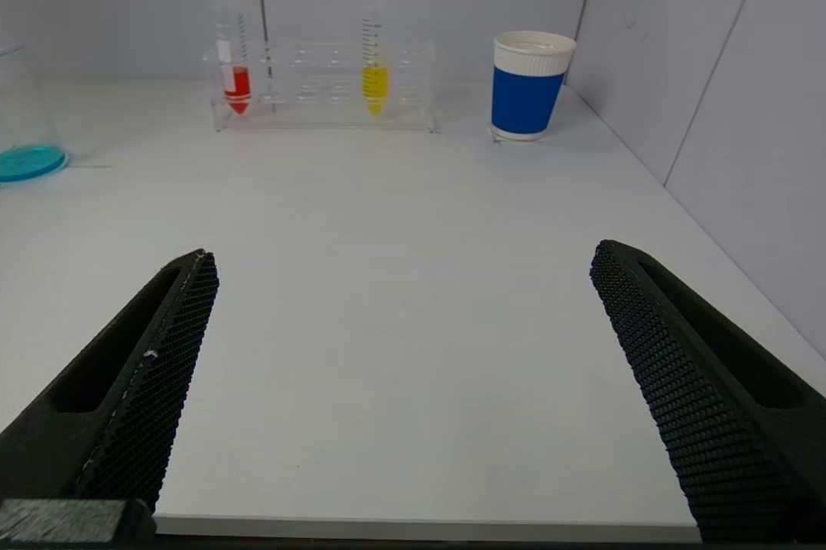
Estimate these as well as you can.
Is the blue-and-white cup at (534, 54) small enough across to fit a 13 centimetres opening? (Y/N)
Y
